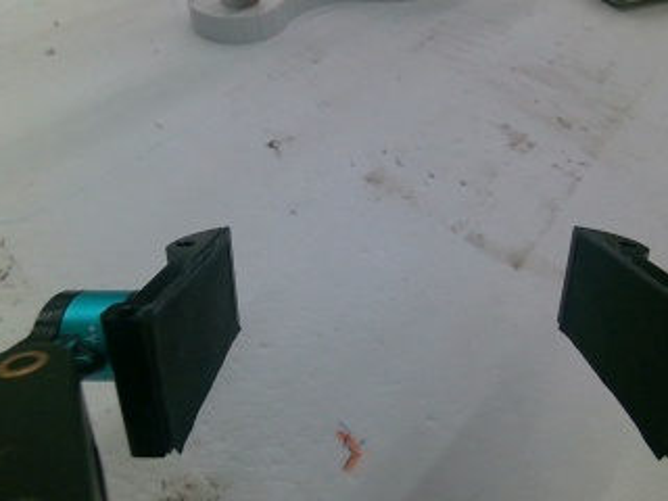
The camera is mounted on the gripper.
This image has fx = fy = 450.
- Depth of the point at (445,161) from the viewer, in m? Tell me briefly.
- The z-distance from the camera to the point at (445,161) is 0.207 m.
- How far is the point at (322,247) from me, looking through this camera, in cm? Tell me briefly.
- The depth of the point at (322,247) is 17.7 cm.
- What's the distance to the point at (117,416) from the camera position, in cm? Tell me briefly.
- The point at (117,416) is at a depth of 12.2 cm.
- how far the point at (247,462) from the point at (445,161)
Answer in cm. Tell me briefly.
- The point at (445,161) lies at a distance from the point at (247,462) of about 14.9 cm.
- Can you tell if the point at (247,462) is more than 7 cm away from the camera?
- Yes
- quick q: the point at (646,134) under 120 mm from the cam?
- No
